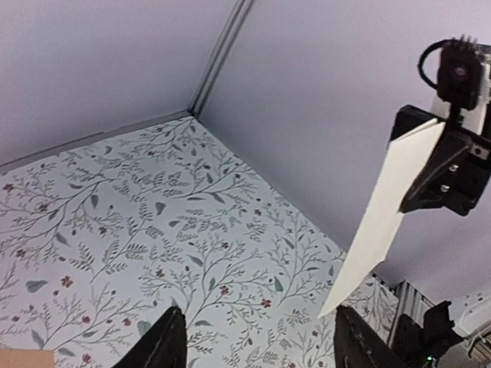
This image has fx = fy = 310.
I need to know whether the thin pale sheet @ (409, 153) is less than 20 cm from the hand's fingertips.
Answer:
Yes.
